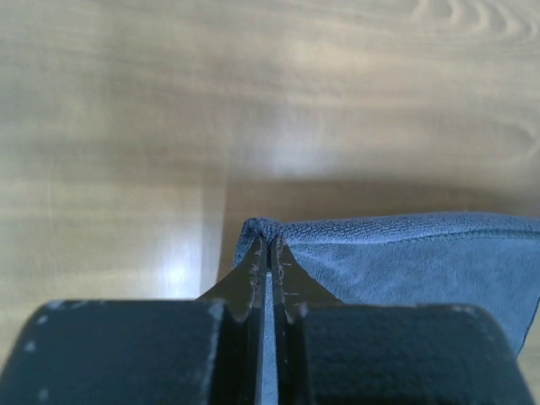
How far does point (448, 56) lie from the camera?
7.75 inches

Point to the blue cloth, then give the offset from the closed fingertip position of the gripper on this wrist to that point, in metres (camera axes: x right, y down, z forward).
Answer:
(405, 253), offset (0.094, 0.019, 0.076)

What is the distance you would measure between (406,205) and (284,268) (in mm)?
147

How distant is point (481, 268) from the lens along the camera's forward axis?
25.5 cm

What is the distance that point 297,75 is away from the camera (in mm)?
176

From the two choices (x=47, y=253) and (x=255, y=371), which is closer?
(x=255, y=371)

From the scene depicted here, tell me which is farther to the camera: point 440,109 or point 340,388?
point 440,109

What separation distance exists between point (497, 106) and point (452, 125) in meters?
0.036

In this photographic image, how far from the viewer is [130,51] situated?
15.3 cm

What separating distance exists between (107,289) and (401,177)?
0.618 feet

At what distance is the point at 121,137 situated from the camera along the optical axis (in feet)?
0.532

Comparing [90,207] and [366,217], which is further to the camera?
[366,217]

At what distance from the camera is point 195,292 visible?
19.5 centimetres

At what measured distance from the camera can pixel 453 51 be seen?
197mm

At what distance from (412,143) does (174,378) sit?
0.685 feet

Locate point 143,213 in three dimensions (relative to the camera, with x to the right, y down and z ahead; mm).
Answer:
(-68, 7, 175)

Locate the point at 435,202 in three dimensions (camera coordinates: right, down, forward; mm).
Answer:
(113, 1, 225)

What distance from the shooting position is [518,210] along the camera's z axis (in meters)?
0.249
